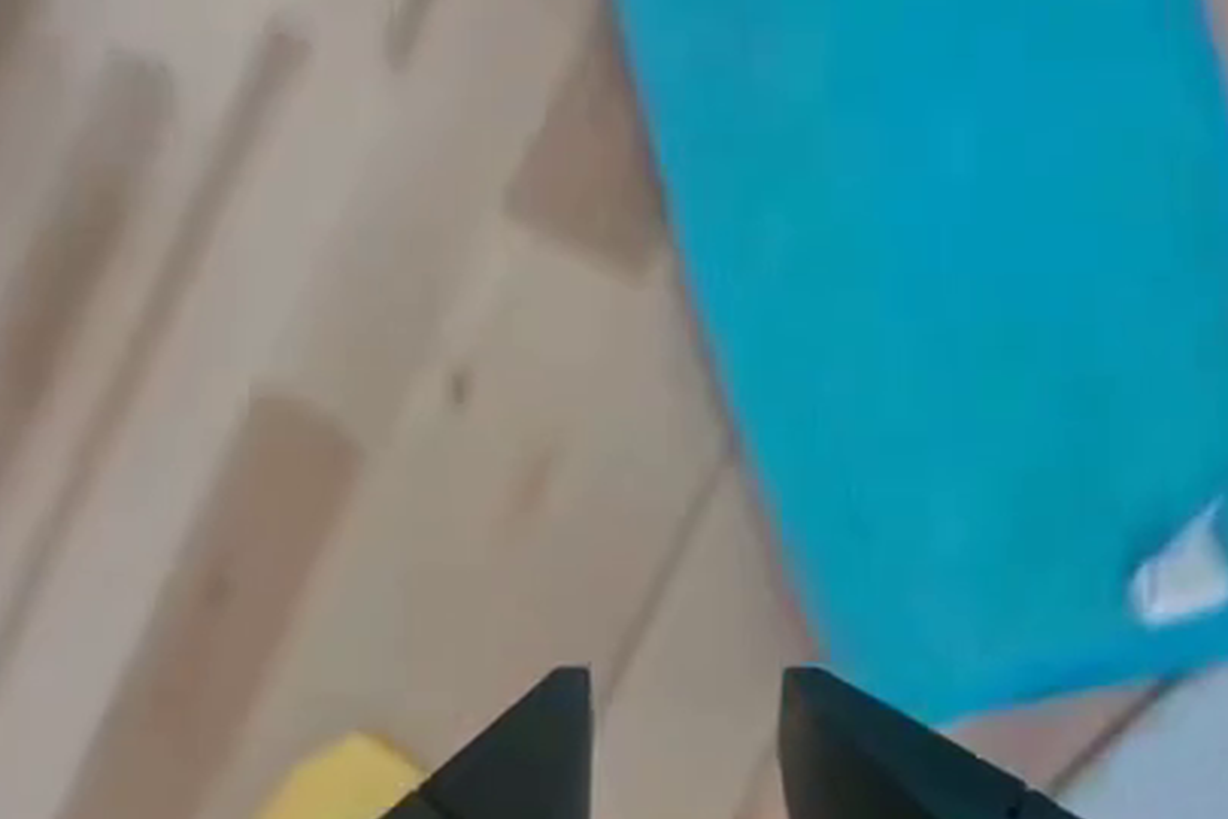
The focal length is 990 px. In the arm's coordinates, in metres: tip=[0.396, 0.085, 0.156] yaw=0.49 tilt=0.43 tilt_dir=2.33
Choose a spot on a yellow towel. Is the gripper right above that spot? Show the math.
Yellow towel: pixel (356, 781)
Where the gripper would land: (702, 633)
Offset right in the image ≈ -0.097 m
Offset up in the image ≈ -0.041 m
Image right, in the arm's axes = (cos(yaw), sin(yaw)) = (cos(0.49), sin(0.49)) = (0.882, 0.471)
Image up, in the arm's axes = (-sin(yaw), cos(yaw)) = (-0.471, 0.882)
Move = offset right · image right + offset up · image up = -0.097 · (0.882, 0.471) + (-0.041) · (-0.471, 0.882) = (-0.066, -0.082) m
New position = tip + move = (0.396, 0.085) + (-0.066, -0.082) = (0.330, 0.003) m
Length of the move = √((-0.066)² + (-0.082)²) = 0.105 m
Lined up (within 0.02 m)? 0.105 ≥ 0.02, so no
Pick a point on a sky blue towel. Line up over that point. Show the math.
Sky blue towel: pixel (1008, 347)
Where the gripper would land: (702, 633)
Offset right in the image ≈ 0.082 m
Offset up in the image ≈ 0.077 m
Image right, in the arm's axes = (cos(yaw), sin(yaw)) = (cos(0.49), sin(0.49)) = (0.882, 0.471)
Image up, in the arm's axes = (-sin(yaw), cos(yaw)) = (-0.471, 0.882)
Move = offset right · image right + offset up · image up = 0.082 · (0.882, 0.471) + 0.077 · (-0.471, 0.882) = (0.036, 0.107) m
New position = tip + move = (0.396, 0.085) + (0.036, 0.107) = (0.432, 0.192) m
Length of the move = √(0.036² + 0.107²) = 0.113 m
Lined up already (within 0.02 m)? 0.113 ≥ 0.02, so no
